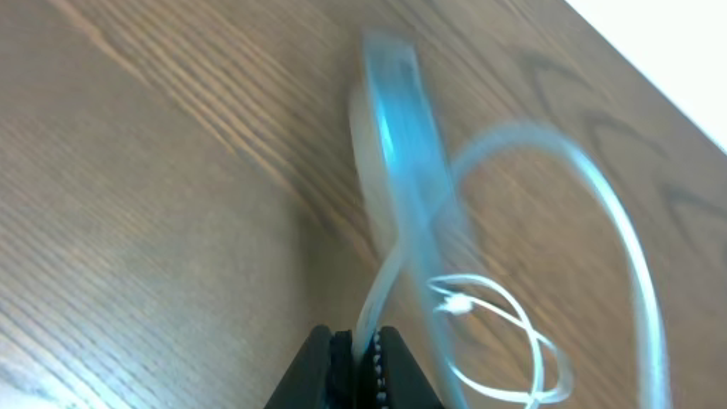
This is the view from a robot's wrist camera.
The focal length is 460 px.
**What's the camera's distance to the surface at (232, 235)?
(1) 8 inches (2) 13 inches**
2

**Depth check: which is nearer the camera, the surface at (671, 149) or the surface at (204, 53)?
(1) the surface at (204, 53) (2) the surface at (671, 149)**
1

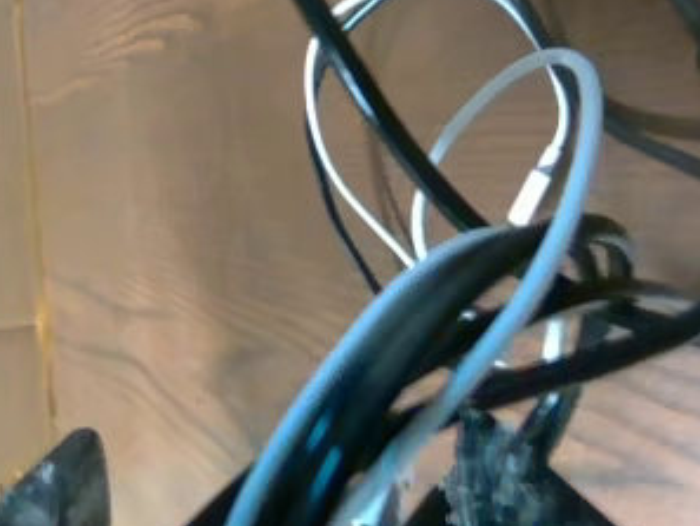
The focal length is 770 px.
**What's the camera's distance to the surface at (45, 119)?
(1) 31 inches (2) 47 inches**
1

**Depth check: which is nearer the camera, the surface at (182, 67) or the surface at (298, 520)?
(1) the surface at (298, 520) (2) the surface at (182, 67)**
1

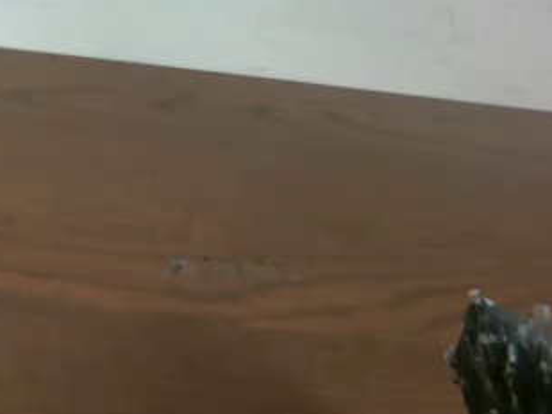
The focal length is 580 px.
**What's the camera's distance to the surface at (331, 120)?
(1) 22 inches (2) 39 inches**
1

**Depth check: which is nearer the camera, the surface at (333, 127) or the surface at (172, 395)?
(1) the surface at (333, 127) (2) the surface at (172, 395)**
2

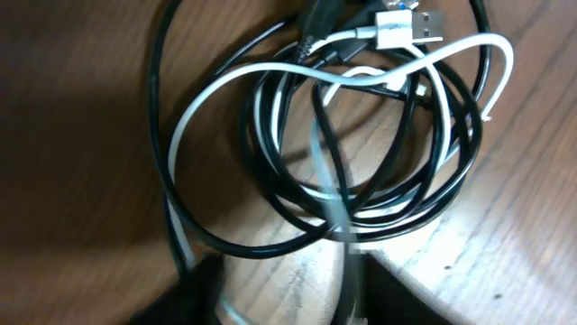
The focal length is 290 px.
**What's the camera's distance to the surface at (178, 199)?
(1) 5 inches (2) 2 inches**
1

